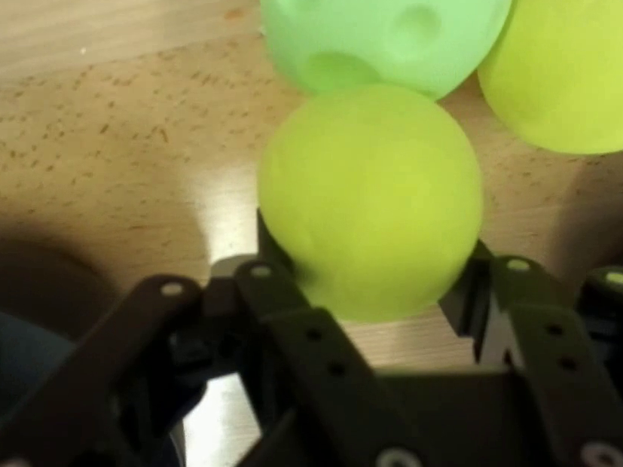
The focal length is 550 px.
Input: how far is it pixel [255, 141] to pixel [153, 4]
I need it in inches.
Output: About 2.2 in
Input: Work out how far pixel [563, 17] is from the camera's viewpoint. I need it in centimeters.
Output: About 14.3 cm
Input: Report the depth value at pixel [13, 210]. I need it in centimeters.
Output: About 20.8 cm
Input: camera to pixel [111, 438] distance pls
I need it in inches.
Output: About 3.2 in
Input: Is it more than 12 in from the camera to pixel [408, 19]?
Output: No
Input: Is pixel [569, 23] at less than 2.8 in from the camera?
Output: No
